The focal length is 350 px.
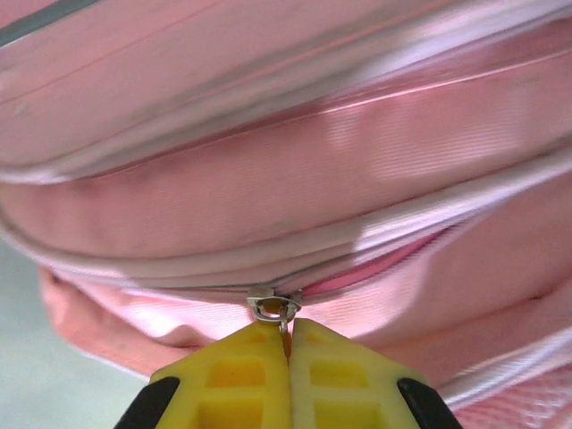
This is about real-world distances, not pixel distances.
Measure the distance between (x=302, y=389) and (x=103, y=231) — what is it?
88 millimetres

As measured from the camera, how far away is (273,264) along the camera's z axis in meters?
0.098

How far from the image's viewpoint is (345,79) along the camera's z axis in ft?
0.305

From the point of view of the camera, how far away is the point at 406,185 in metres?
0.093

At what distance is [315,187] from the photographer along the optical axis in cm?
9.9

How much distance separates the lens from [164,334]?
124 mm

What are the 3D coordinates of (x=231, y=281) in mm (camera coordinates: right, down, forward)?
(-15, 19, 102)

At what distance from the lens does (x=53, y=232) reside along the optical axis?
4.78 inches

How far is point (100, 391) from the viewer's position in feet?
0.792

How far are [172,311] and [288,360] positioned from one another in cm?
5.8

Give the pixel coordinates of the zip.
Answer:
(375, 269)

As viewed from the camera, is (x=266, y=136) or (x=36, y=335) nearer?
(x=266, y=136)

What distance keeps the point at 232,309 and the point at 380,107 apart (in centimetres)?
7.4

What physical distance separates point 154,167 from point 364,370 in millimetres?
87

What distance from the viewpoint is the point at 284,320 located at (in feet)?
0.293

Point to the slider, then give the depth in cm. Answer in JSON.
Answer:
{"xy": [274, 306], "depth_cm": 9.6}

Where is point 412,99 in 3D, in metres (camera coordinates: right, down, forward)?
(0.035, -0.031, 0.096)

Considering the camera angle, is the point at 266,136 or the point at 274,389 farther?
the point at 266,136
